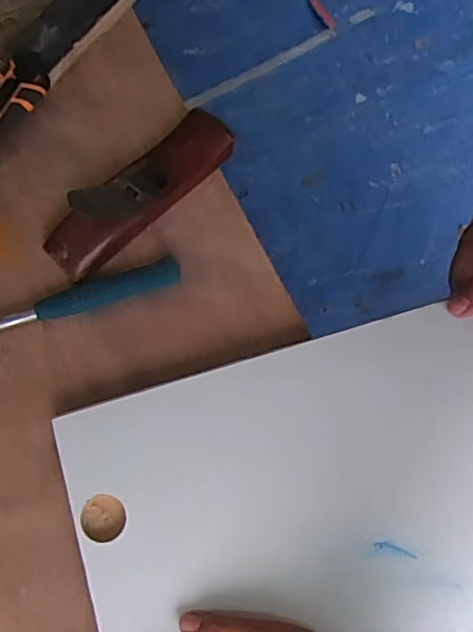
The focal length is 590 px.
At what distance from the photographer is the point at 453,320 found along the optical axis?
50.2 centimetres

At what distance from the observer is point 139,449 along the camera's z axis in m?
0.473

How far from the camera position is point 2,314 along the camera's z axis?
518mm

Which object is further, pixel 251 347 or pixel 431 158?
pixel 431 158

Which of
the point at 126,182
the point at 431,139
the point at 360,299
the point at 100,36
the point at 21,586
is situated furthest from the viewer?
the point at 431,139

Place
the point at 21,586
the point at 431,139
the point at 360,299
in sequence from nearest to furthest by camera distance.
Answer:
the point at 21,586
the point at 360,299
the point at 431,139

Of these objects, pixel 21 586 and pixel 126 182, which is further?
pixel 126 182

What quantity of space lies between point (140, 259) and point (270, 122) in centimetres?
88.9

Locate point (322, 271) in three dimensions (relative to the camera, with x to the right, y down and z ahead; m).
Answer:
(0.169, -0.087, 1.203)

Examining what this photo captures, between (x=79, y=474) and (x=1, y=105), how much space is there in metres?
0.363

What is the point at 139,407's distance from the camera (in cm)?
47.6

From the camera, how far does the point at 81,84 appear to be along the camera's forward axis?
60.3 centimetres

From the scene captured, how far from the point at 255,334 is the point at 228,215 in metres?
0.115

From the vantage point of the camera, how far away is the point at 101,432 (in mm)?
469

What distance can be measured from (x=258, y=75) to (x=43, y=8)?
0.812 metres

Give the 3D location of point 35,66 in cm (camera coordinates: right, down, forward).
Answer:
(-19.5, -24.1, 56.7)

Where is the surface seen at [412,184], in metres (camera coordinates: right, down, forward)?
(0.360, -0.270, 1.272)

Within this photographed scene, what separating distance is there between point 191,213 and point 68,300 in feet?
0.454

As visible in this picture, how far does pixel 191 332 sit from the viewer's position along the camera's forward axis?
51.5 centimetres

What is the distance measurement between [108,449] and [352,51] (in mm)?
1204

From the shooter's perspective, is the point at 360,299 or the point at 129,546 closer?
the point at 129,546

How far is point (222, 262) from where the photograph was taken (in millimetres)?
541

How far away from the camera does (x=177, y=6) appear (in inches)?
55.03
